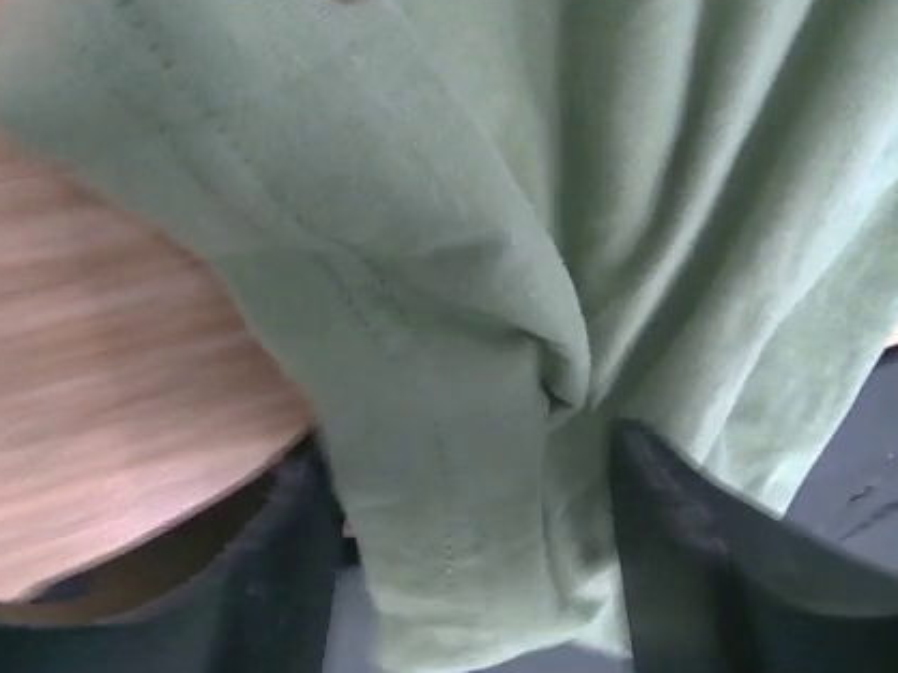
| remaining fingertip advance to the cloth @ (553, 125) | 40 mm |
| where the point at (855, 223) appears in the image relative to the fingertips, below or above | Above |
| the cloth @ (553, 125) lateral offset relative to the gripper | Right by 12 mm |
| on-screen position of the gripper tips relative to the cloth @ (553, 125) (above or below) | Below |
